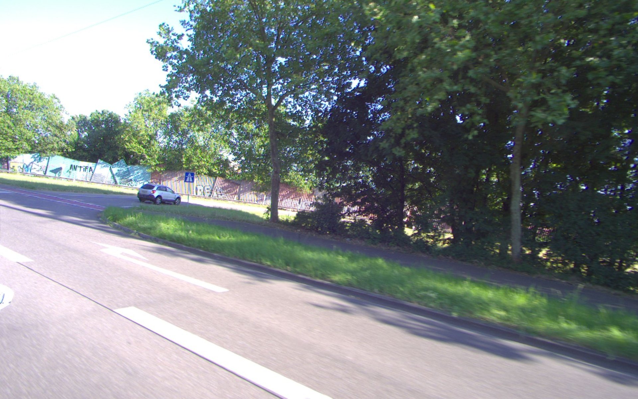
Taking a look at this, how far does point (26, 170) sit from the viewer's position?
63426 millimetres

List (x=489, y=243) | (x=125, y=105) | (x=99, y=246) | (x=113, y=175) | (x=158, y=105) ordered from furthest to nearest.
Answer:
(x=113, y=175)
(x=125, y=105)
(x=158, y=105)
(x=489, y=243)
(x=99, y=246)

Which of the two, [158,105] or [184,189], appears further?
[184,189]

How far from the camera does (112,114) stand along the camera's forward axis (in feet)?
217

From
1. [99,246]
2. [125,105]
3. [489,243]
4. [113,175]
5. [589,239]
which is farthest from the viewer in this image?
[113,175]

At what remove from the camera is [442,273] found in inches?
358

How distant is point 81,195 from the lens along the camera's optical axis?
28.4 meters

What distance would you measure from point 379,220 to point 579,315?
14115mm

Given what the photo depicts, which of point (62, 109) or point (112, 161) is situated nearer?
point (112, 161)

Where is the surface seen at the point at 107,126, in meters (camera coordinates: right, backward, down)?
(-43.74, -67.48, -16.29)

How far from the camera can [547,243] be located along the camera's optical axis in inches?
468

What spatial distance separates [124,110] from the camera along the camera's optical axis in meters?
57.2

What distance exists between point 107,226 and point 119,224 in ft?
2.16

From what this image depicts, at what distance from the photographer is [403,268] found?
360 inches

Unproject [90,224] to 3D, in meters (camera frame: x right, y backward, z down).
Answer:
(-8.17, -11.64, 0.56)

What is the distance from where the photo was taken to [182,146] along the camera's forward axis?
65549 millimetres

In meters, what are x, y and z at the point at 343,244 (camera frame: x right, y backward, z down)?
(1.04, -14.57, 1.56)

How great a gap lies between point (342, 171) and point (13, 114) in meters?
76.2

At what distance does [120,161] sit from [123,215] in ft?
187

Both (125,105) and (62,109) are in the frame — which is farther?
(62,109)

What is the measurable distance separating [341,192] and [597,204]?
459 inches

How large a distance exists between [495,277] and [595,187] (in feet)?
15.3

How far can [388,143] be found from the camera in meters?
11.1
